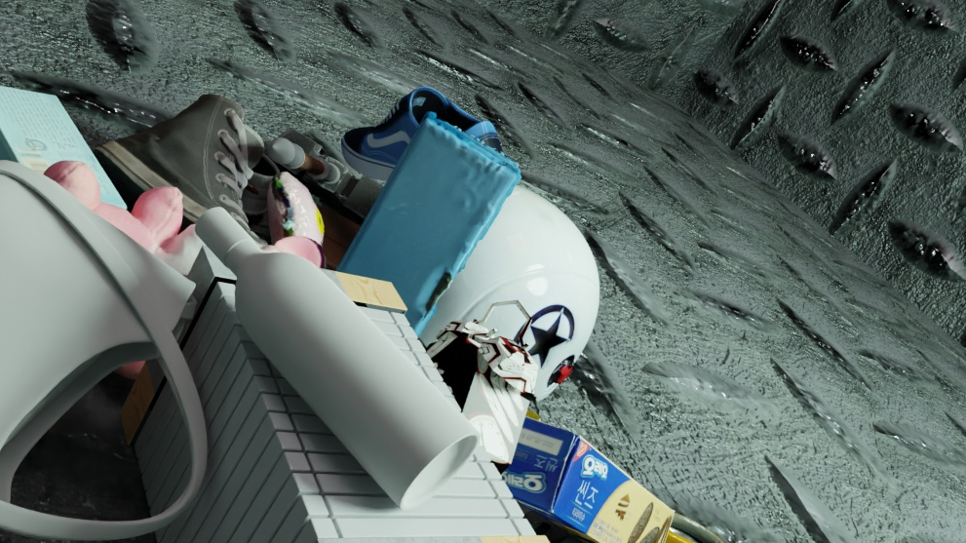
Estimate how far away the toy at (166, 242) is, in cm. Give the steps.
Edges: (66, 190), (310, 192)
Physical span ≈ 17.4 cm
Apparent span = √((310 − 66)² + (192 − 190)²) = 244 px
Focal length ≈ 890 px
Distance = focal length × physical span / apparent span = 890 × 17.4 / 244 = 63.5 cm
